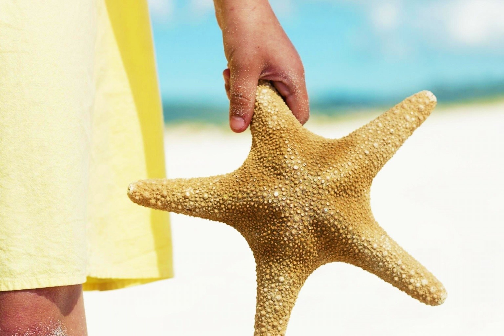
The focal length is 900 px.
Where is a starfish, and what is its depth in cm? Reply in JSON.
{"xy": [304, 206], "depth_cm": 65.8}
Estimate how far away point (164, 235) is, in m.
0.800
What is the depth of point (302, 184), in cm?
66.0
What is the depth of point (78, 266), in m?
0.625
